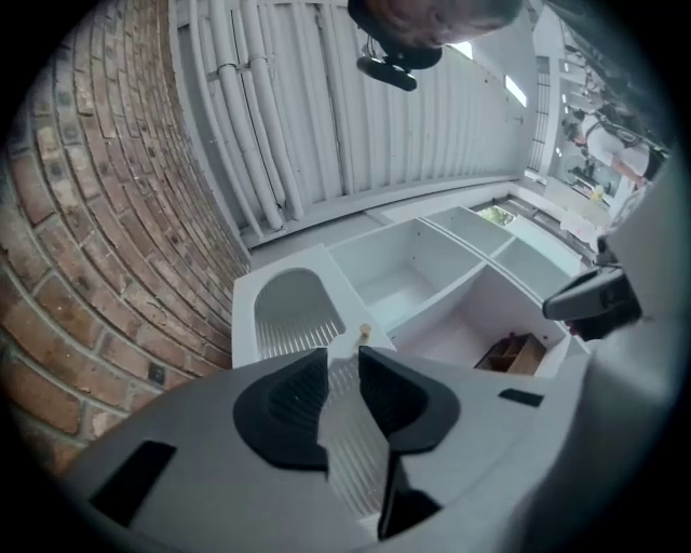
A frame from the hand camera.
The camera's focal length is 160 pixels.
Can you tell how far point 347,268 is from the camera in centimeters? 59 centimeters
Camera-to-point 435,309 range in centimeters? 36 centimeters
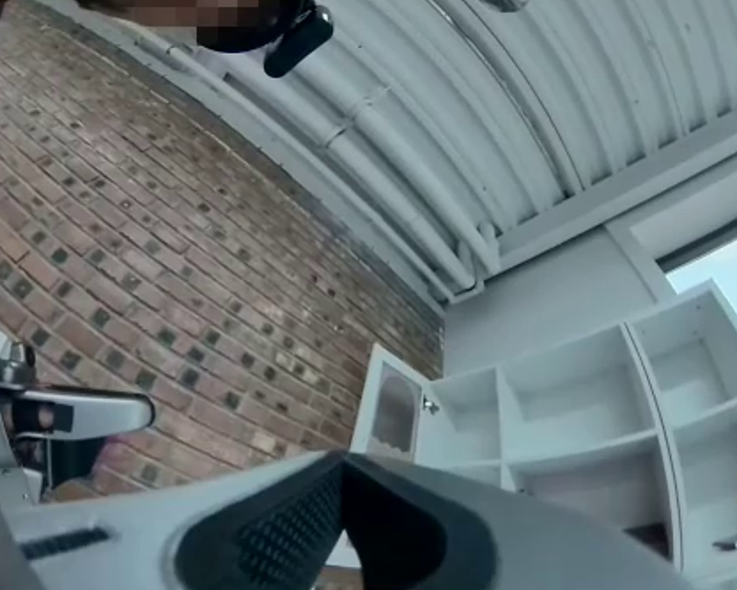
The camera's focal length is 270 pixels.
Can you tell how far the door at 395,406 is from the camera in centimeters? 81 centimeters
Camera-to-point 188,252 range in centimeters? 67 centimeters
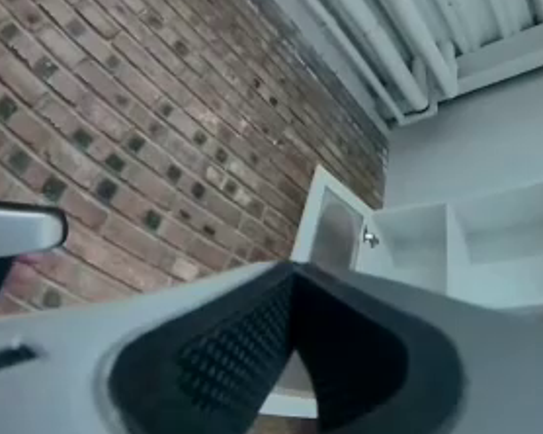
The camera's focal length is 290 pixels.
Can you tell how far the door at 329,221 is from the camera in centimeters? 86 centimeters
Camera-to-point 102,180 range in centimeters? 58 centimeters
